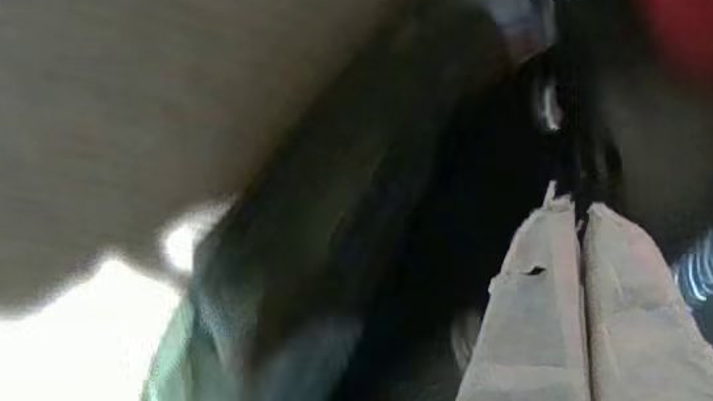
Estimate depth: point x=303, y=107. 294 mm.
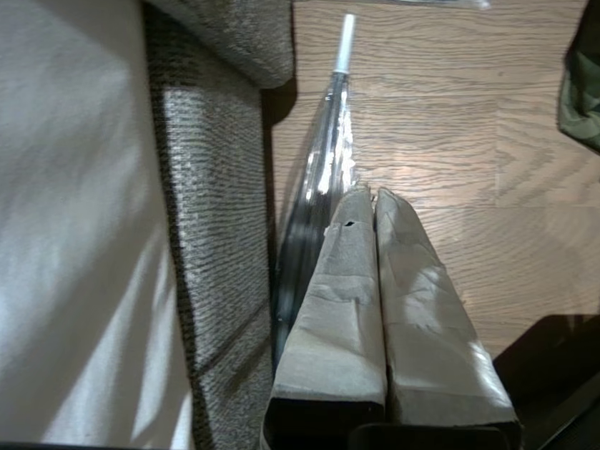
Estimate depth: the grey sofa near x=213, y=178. 286 mm.
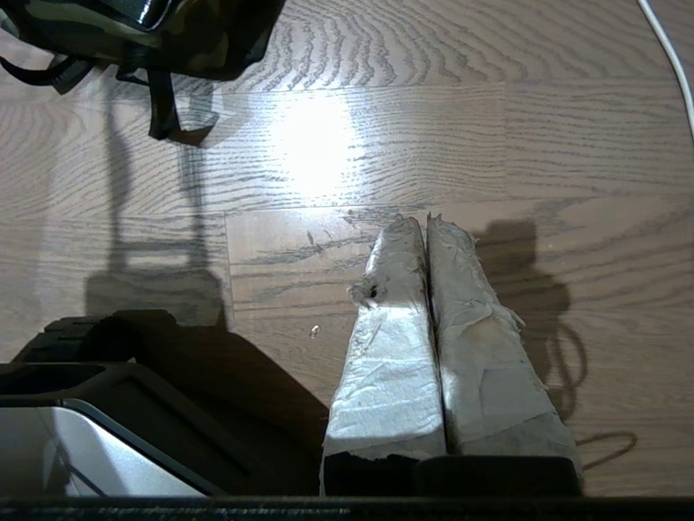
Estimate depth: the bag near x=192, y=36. 436 mm.
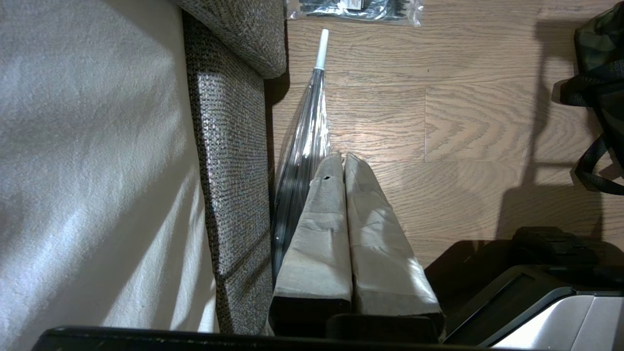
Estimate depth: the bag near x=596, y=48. 486 mm.
